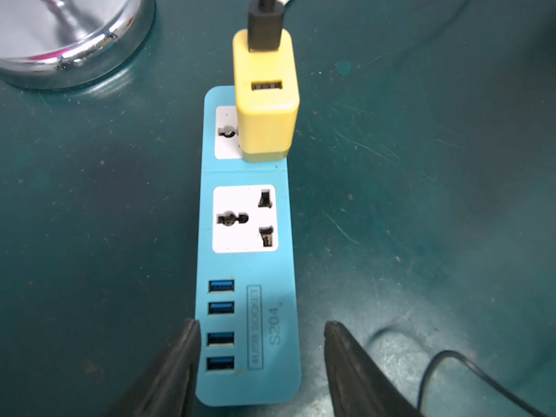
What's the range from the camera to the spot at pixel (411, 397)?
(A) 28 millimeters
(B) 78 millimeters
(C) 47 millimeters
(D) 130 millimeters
(D)
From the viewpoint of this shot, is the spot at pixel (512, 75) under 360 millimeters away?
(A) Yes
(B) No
(A)
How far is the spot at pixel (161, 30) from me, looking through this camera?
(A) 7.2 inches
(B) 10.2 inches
(A)
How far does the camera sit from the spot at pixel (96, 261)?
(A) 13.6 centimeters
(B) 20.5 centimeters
(A)
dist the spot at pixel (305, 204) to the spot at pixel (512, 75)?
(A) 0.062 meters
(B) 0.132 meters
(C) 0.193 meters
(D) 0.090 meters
(C)
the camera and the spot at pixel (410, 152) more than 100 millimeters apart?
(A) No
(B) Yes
(B)
